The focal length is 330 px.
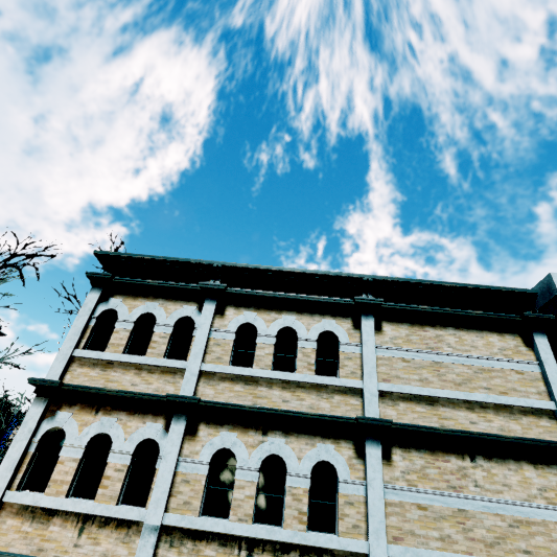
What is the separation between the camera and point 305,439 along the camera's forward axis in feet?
22.1

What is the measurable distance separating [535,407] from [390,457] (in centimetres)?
334

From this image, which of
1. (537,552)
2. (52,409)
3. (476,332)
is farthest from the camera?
(476,332)

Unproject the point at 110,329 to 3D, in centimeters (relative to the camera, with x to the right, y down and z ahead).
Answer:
(-419, 132, 831)

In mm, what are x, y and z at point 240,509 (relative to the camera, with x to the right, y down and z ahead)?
(-682, 4238, 6058)

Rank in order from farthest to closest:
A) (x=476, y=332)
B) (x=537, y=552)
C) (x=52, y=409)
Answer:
(x=476, y=332) → (x=52, y=409) → (x=537, y=552)

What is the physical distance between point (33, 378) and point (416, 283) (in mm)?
9028

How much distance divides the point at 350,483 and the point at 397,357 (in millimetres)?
2847

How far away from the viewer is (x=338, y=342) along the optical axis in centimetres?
810

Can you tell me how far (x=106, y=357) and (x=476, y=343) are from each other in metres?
8.64

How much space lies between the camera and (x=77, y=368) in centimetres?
756

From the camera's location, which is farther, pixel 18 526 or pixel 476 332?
pixel 476 332

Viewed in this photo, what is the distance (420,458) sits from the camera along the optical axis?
6.55m

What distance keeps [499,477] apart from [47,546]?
8274 millimetres

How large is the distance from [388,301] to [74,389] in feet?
24.7

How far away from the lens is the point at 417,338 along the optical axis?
26.3 ft

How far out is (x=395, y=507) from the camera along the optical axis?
609cm

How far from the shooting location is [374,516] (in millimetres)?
5877

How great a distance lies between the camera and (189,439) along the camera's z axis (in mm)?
6724

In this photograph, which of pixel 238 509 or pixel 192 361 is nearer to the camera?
pixel 238 509

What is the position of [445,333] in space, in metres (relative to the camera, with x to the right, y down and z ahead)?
(4.04, 1.38, 8.08)

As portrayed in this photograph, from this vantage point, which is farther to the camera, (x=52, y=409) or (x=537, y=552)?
(x=52, y=409)

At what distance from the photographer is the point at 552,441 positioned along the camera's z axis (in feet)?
21.4
